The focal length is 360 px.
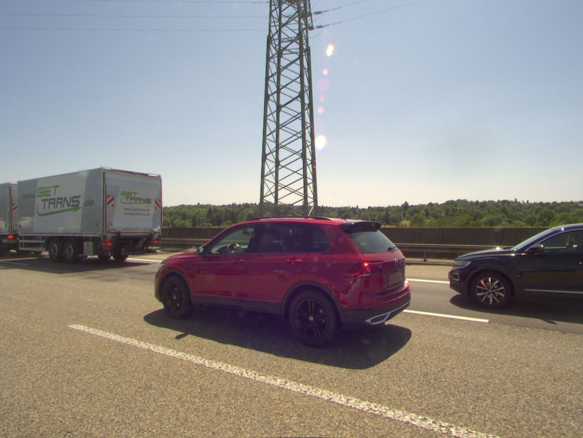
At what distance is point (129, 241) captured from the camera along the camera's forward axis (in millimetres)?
15619

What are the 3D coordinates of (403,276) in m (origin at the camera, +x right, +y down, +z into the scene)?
(1.53, 0.76, 4.84)

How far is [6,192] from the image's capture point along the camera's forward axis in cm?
1872

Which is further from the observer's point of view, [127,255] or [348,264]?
[127,255]

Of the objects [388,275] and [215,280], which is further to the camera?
[215,280]

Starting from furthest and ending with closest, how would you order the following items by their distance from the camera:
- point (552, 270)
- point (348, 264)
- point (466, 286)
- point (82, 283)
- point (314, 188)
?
point (314, 188), point (82, 283), point (466, 286), point (552, 270), point (348, 264)

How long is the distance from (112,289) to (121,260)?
8.10m

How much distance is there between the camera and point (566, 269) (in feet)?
19.0

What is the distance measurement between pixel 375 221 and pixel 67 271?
11.9 metres

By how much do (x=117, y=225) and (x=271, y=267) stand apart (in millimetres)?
11184

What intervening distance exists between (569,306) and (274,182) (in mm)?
41536

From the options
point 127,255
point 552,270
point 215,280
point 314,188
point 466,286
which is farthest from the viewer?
point 314,188

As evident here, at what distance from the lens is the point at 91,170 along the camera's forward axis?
14232mm

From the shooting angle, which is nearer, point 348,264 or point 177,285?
point 348,264

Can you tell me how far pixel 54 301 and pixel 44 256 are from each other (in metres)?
13.4

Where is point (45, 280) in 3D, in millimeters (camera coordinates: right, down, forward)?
(-6977, 1678, 10408)

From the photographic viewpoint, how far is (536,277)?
6017mm

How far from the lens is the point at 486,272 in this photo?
6.74 m

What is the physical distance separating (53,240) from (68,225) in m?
1.67

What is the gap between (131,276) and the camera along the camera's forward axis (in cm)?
1120

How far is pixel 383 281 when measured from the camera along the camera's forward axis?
4255mm

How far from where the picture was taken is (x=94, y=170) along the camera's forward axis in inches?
558

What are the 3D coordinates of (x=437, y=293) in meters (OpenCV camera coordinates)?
(3.37, 1.64, 8.08)
